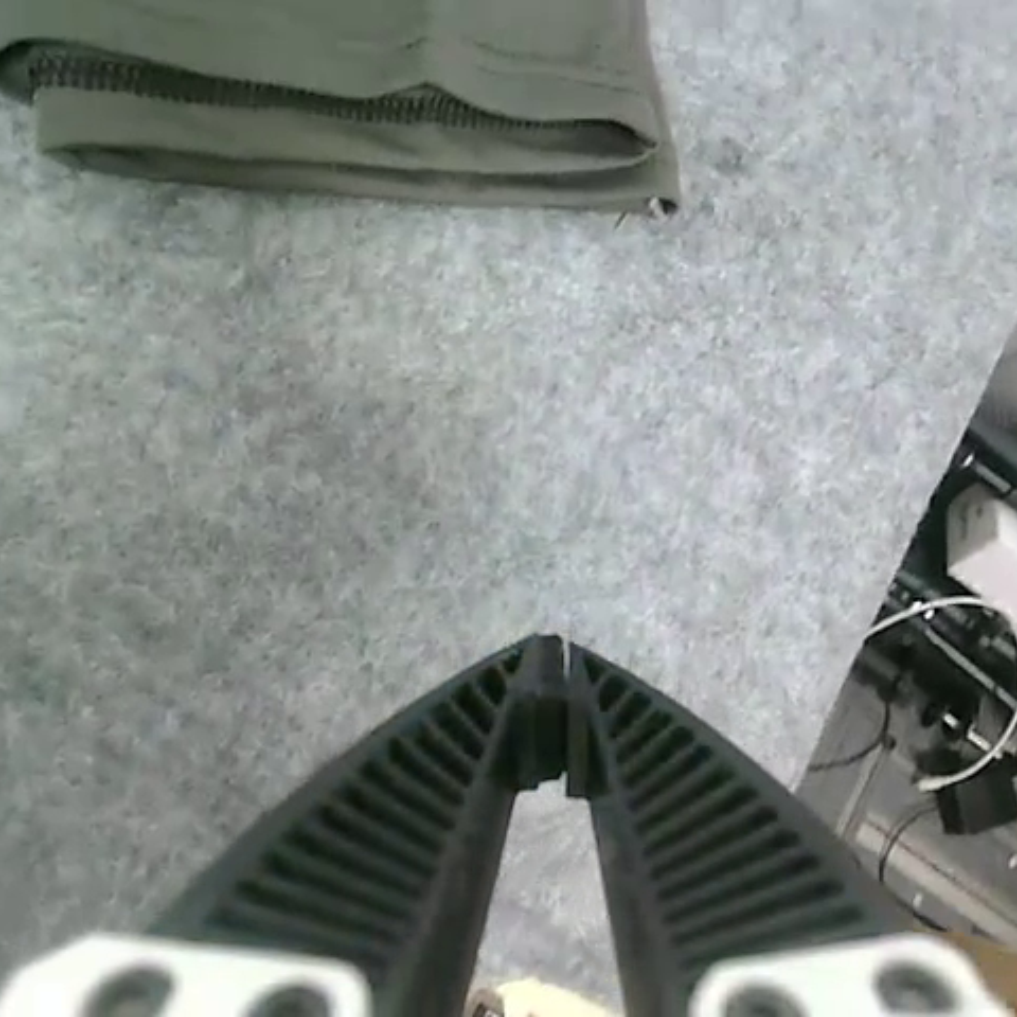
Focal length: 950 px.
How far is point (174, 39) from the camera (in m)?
0.197
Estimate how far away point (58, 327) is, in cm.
20.3
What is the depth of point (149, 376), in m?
0.205
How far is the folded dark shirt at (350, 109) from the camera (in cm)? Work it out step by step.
Actual size ≈ 14.0 cm
Edge pixels: (32, 109), (664, 109)
Size in pixels = 664 - 32 = 632 px
Distance from the camera = focal length × actual size / size in pixels = 950 × 14.0 / 632 = 21.0 cm
